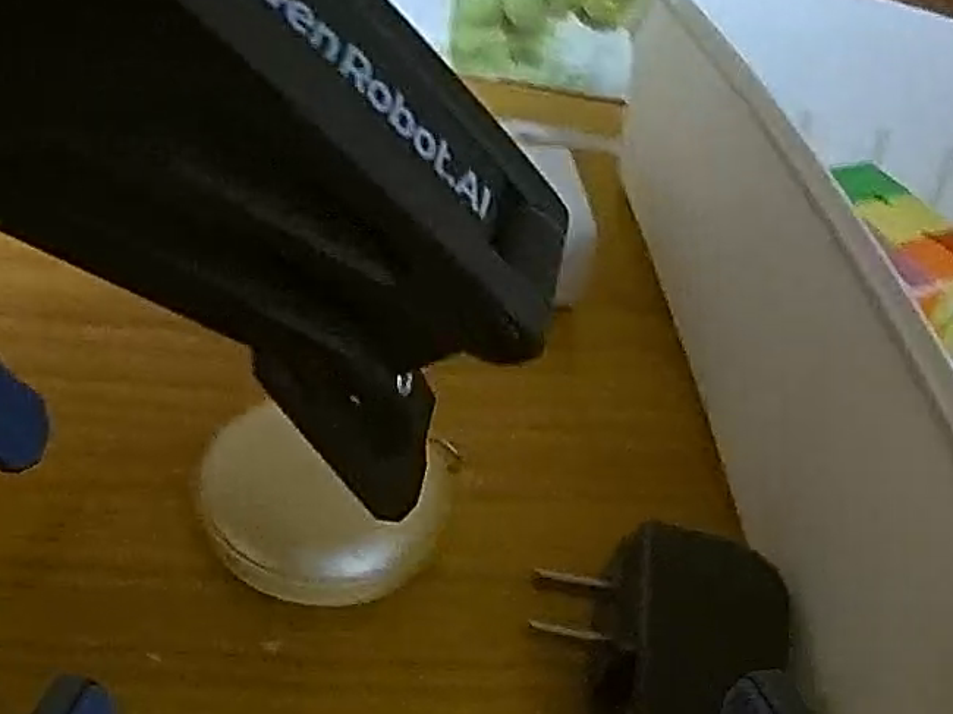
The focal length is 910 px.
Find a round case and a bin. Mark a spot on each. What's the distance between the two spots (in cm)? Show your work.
Round case: pixel (317, 551), depth ≈ 17.8 cm
Bin: pixel (720, 229), depth ≈ 21.9 cm
Gap across the image ≈ 12.3 cm
Depth gap = 21.9 − 17.8 = 4.1 cm
Distance = √(gap across the image² + depth gap²) = √(12.3² + 4.1²) = 13.0 cm
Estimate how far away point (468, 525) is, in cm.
20.5
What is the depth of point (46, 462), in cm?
20.5
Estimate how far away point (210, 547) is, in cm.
19.4
